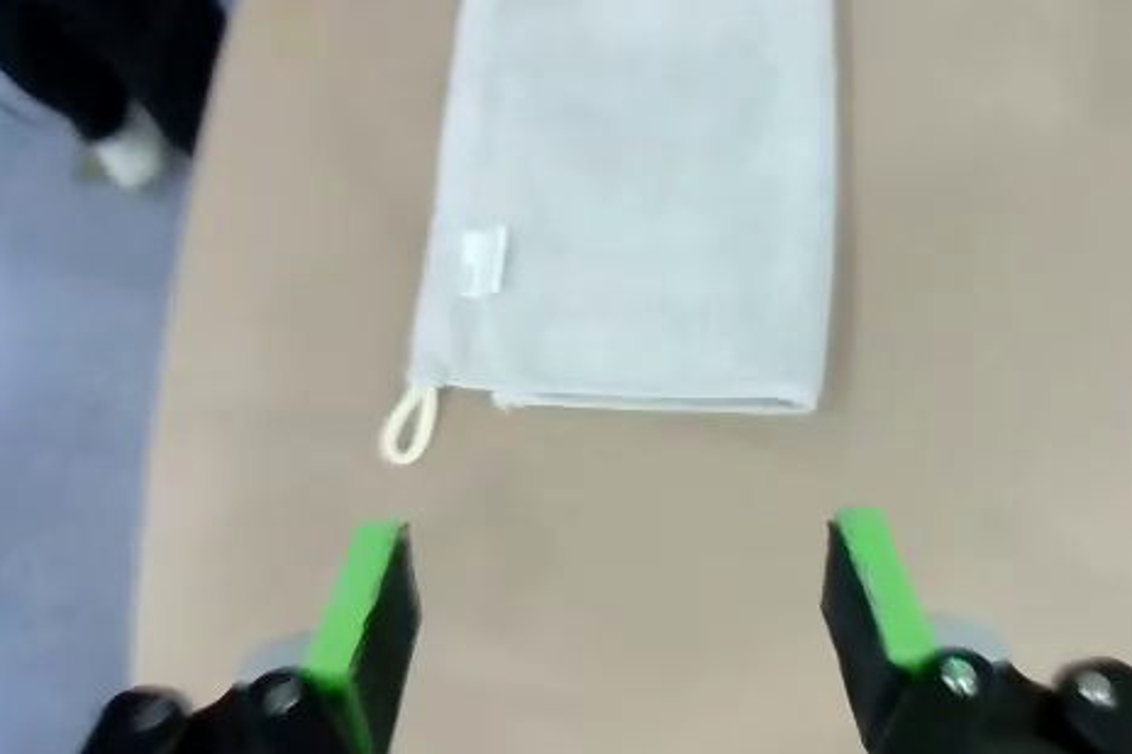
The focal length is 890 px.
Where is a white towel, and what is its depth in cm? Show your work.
Pixel: (630, 250)
Endpoints: (448, 103), (833, 113)
Apparent span = √((833 − 448)² + (113 − 103)²) = 385 px
Physical span ≈ 18.5 cm
Distance from the camera = focal length × physical span ÷ apparent span = 890 × 18.5 ÷ 385 = 42.8 cm
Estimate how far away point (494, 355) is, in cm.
39.4
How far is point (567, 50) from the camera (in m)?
0.421
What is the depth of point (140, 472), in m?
1.332
